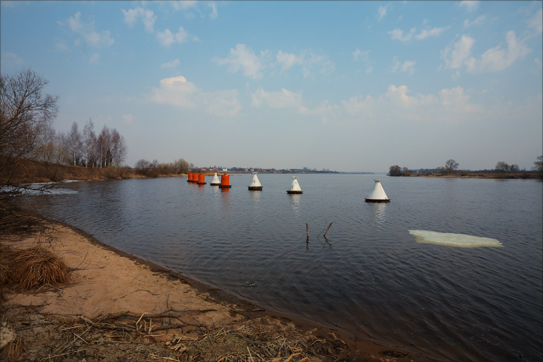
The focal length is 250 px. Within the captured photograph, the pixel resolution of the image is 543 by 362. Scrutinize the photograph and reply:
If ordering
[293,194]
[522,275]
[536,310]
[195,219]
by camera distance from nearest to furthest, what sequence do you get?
[536,310] → [522,275] → [195,219] → [293,194]

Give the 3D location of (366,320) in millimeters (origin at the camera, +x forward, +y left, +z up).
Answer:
(5750, -2146, -3162)

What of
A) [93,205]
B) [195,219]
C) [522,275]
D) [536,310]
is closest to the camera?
[536,310]

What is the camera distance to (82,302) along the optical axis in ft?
17.1

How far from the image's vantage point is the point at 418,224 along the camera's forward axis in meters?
16.8

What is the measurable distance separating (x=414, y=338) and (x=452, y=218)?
59.2 ft

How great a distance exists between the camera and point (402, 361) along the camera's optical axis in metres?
4.36

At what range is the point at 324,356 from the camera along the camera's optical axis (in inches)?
165

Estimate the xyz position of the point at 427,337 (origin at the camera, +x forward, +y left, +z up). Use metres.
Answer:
(5.26, -3.23, -3.24)

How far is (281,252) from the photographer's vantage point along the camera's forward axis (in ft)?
34.8

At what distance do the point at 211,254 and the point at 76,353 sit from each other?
6.89 metres

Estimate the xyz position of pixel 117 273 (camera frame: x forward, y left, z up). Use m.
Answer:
(7.30, 4.44, -2.66)

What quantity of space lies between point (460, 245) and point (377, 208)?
39.9 feet

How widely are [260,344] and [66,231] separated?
1310cm

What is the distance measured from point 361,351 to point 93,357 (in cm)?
421

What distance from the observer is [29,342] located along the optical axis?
11.6 feet

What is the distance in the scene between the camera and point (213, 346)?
385 cm

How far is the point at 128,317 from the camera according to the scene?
4.83 metres

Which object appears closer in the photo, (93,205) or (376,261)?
(376,261)

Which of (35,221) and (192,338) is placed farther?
(35,221)

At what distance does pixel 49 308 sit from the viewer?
4.76m

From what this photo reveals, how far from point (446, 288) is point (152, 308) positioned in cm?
797

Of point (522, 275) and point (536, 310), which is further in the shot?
point (522, 275)
